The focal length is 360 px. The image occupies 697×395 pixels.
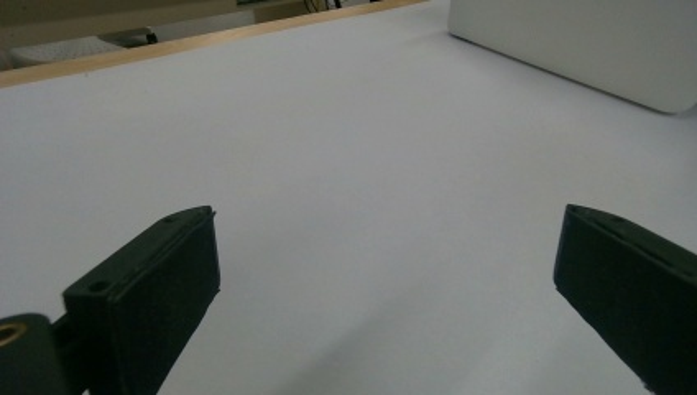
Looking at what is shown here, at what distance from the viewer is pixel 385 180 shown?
228mm

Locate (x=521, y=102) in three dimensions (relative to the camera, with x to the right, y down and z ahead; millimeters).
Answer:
(156, -84, 316)

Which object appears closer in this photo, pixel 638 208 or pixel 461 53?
pixel 638 208

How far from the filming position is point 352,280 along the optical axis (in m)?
0.17

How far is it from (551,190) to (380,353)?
160mm

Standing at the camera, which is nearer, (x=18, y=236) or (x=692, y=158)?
(x=18, y=236)

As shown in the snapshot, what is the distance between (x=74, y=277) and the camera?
0.540ft

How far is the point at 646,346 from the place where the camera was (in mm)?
66

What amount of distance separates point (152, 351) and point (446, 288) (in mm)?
134

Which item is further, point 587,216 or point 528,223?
point 528,223

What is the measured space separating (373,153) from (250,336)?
14.6 centimetres

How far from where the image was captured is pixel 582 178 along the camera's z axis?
0.24 m

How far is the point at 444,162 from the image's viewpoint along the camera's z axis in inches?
9.64

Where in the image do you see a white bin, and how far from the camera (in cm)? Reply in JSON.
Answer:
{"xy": [592, 45], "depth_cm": 32.3}

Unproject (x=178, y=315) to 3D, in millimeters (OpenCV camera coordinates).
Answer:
(-36, 25, 75)

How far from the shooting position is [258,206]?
20.5 cm

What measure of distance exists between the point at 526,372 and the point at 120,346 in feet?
0.48

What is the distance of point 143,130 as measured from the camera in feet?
0.84
